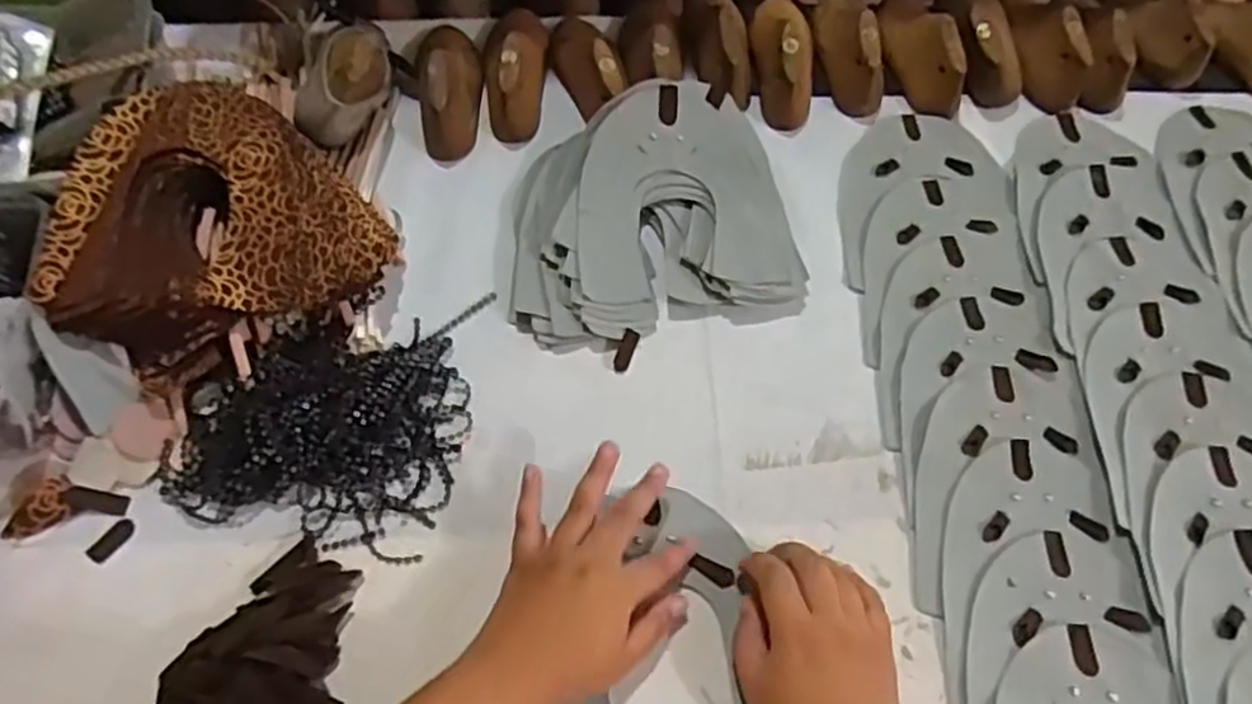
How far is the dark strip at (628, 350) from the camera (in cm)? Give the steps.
Opposite edges: (633, 330), (616, 372)
Actual size: about 3.1 cm
Apparent size = sqrt((633 - 616)^2 + (372 - 330)^2) = 45 px
Focal length: about 820 px
Depth = focal length * actual size / apparent size = 820 * 3.1 / 45 = 56.5 cm
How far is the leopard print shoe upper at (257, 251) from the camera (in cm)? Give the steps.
Opposite edges: (37, 248), (397, 248)
Actual size: about 23.1 cm
Apparent size = 397 - 37 = 360 px
Depth = focal length * actual size / apparent size = 820 * 23.1 / 360 = 52.6 cm
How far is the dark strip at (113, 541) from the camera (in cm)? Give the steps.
Opposite edges: (91, 560), (133, 521)
Actual size: about 3.4 cm
Apparent size = sqrt((133 - 91)^2 + (560 - 521)^2) = 57 px
Depth = focal length * actual size / apparent size = 820 * 3.4 / 57 = 48.9 cm
